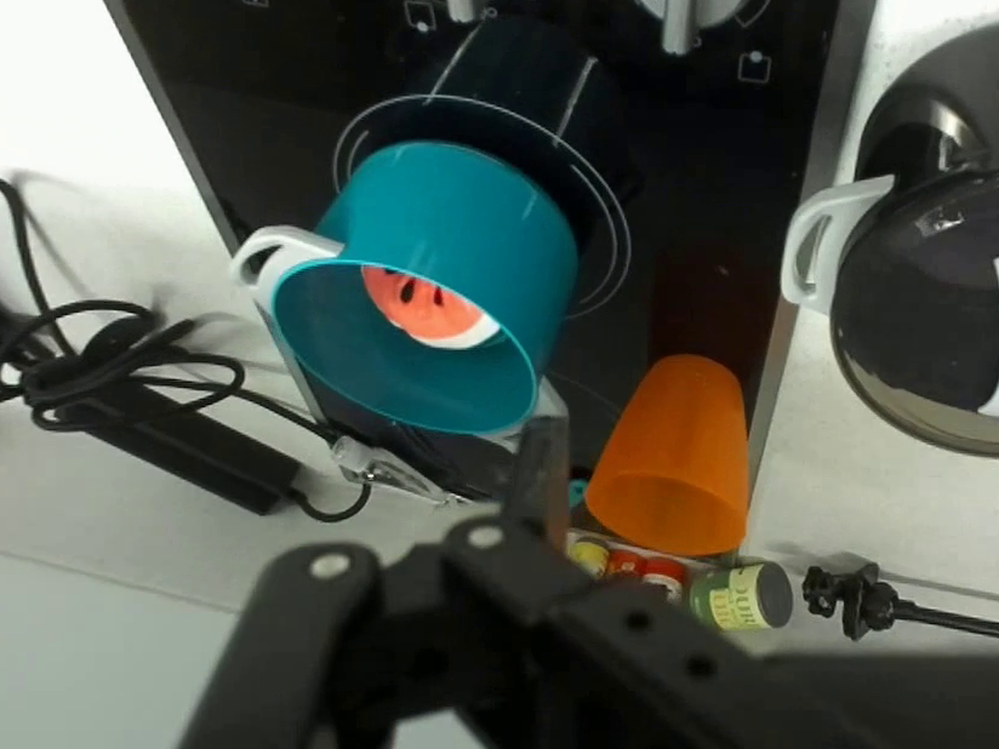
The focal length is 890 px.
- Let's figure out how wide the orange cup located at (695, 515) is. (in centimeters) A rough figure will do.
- I'd put it at 7 centimeters.
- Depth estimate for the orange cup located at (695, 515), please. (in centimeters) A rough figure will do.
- Estimated at 46 centimeters.
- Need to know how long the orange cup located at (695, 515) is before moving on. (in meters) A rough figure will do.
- I make the orange cup located at (695, 515) about 0.10 meters.
